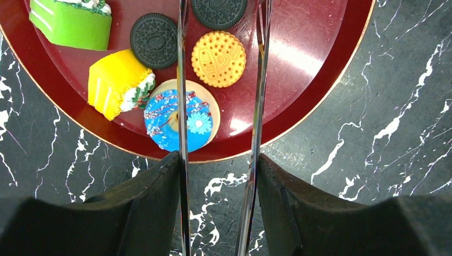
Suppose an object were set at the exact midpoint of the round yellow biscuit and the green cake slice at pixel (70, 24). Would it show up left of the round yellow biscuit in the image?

yes

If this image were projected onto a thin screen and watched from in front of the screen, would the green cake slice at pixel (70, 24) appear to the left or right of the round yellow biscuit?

left

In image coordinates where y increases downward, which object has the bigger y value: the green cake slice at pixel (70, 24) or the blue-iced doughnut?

the blue-iced doughnut

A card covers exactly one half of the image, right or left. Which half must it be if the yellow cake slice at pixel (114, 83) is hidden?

left

